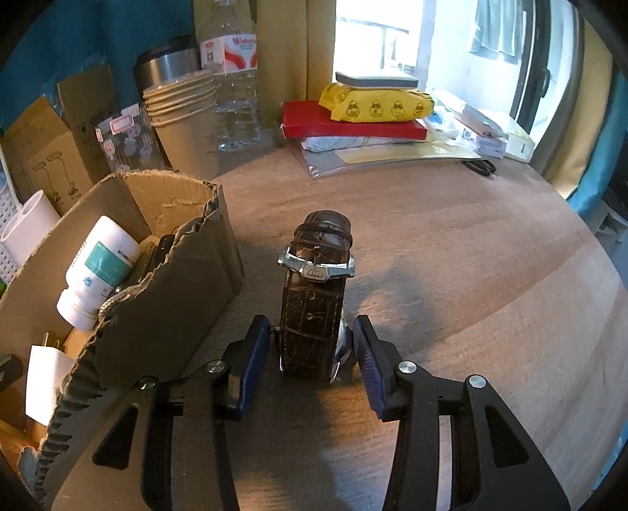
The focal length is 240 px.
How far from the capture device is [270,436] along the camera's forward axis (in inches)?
3.68

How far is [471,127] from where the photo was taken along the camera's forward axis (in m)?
0.263

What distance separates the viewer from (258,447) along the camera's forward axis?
89 mm

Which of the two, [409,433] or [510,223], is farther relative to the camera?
[510,223]

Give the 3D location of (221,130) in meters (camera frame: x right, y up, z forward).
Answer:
(-0.108, 0.153, 0.251)

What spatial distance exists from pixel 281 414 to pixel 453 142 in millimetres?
364

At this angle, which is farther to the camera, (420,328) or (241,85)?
(241,85)

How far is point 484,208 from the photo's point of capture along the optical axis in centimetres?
20.2

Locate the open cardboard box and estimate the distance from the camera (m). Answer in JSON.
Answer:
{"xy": [188, 291], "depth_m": 0.098}

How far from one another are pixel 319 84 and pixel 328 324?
347 mm

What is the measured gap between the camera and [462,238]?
0.174m

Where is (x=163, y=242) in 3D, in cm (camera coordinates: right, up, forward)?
(-10.0, 1.0, 14.3)

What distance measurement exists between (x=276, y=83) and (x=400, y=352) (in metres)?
0.346

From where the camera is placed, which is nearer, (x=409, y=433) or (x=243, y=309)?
(x=409, y=433)

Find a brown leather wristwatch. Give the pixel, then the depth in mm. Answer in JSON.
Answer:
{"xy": [314, 310], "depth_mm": 77}

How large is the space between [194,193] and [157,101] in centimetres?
13.1

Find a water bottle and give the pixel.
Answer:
[235,78]

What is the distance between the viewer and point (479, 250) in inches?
6.52

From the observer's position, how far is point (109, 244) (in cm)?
11.6

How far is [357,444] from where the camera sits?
9.0 cm
